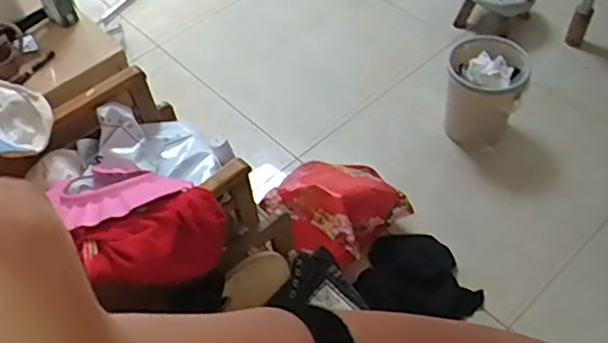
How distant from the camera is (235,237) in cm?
113.9

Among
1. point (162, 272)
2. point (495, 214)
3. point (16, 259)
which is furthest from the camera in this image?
point (495, 214)

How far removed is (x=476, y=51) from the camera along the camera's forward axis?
1.798m

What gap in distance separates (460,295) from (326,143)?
677 millimetres

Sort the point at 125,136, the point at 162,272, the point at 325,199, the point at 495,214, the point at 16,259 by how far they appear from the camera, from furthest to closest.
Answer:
the point at 495,214, the point at 325,199, the point at 125,136, the point at 162,272, the point at 16,259

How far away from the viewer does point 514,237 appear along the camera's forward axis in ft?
5.753

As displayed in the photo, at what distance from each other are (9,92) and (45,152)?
0.417 feet

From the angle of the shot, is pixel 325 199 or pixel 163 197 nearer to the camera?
pixel 163 197

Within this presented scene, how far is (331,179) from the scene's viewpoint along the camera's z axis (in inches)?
68.28

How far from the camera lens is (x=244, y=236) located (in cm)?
114.5

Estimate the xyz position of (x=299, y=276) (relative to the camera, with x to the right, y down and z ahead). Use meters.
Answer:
(-0.010, 0.207, 1.169)

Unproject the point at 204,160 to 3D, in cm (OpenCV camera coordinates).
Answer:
(-21.1, -2.4, 126.1)

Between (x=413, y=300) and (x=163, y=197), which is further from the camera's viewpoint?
(x=413, y=300)

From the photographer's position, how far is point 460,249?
1752mm

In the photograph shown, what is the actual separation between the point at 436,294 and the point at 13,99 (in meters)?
1.121

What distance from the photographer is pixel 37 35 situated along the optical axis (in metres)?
1.315

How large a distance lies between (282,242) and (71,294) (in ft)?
3.448

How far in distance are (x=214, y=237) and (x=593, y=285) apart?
1.217 m

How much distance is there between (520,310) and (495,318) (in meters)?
0.069

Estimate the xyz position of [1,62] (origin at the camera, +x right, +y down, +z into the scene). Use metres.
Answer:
(-0.593, -0.214, 1.159)

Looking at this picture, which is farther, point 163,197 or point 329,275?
point 329,275

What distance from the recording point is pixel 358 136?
1.961m

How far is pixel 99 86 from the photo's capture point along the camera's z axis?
115.5 cm
